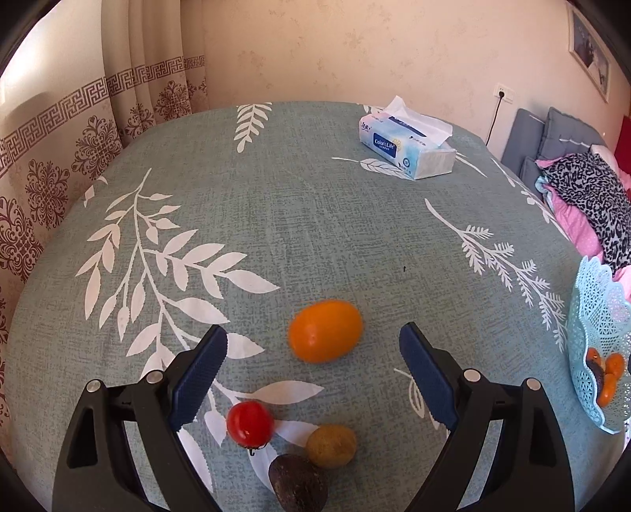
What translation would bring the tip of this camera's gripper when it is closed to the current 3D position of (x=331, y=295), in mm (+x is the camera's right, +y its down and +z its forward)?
(13, -9, 45)

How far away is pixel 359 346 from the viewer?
15.1cm

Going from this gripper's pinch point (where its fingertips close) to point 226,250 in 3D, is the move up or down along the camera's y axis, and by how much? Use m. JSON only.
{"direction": "up", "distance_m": 0.043}

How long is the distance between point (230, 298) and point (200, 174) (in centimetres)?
18.5

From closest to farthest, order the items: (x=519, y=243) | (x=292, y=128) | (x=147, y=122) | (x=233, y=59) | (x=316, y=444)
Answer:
(x=316, y=444), (x=519, y=243), (x=292, y=128), (x=147, y=122), (x=233, y=59)

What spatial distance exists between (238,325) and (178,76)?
70.7cm

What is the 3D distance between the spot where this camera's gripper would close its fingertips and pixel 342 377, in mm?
43

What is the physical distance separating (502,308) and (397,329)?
4.43 inches

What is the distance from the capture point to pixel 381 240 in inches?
8.38

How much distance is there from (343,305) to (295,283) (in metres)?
0.052

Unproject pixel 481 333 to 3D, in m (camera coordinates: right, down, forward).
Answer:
(0.135, 0.059, 0.155)

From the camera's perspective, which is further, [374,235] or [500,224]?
[500,224]

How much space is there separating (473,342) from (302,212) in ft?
0.624

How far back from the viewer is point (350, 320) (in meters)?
0.136

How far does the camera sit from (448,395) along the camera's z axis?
6.2 centimetres

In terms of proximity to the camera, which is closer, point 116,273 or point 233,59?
point 116,273

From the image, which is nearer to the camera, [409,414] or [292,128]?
[409,414]

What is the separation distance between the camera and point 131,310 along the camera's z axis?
0.498 feet

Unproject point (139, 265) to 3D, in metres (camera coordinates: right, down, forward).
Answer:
(-0.157, 0.005, 0.178)

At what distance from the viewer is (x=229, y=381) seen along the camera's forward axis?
131 mm

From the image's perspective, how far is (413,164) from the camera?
267 mm

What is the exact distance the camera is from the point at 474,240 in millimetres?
219

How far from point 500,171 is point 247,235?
47.1cm

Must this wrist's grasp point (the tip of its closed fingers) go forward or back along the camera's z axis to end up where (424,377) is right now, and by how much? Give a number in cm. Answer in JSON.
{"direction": "back", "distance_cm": 4.9}

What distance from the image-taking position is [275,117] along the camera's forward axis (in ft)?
1.170

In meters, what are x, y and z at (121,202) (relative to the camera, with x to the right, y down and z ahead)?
(-0.237, -0.071, 0.226)

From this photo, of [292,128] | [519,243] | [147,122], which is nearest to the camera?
[519,243]
